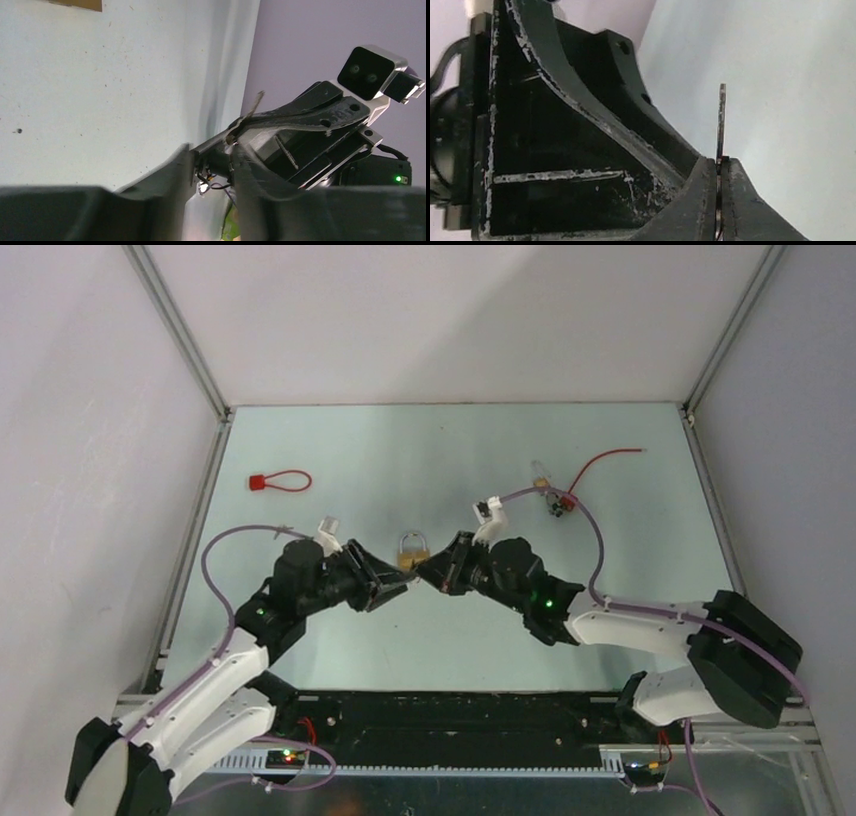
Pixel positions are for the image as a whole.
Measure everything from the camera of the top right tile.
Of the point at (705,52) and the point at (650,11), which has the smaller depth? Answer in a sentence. From the camera's viewpoint, the closer of the point at (705,52) and the point at (650,11) is the point at (705,52).
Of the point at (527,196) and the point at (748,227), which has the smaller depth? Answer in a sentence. From the camera's viewpoint, the closer of the point at (527,196) and the point at (748,227) is the point at (748,227).
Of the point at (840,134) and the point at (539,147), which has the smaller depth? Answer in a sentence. From the camera's viewpoint, the closer of the point at (840,134) and the point at (539,147) is the point at (539,147).
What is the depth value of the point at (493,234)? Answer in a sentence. The camera is separated from the point at (493,234) by 6.9 in.
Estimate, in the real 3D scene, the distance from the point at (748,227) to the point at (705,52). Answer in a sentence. The point at (748,227) and the point at (705,52) sit about 16.2 in from each other.
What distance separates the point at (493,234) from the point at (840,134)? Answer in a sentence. The point at (840,134) lies at a distance from the point at (493,234) of about 9.3 in.
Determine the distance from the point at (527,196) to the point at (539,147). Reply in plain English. Straight-line distance, the point at (527,196) to the point at (539,147): 0.7 in.
